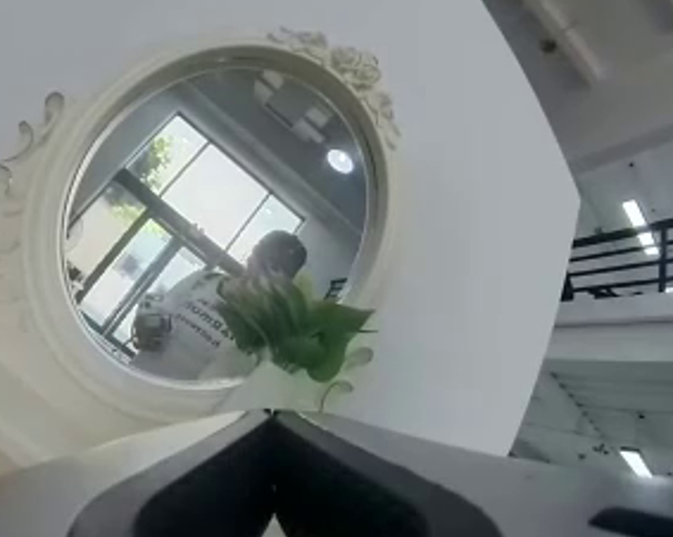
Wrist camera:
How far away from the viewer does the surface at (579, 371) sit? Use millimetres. Depth: 2872 mm.
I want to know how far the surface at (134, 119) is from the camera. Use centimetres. 44.7 cm.
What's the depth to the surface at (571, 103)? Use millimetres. 4260 mm, roughly.
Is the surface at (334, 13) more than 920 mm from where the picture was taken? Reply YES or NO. NO.
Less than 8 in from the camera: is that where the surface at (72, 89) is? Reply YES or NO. NO.
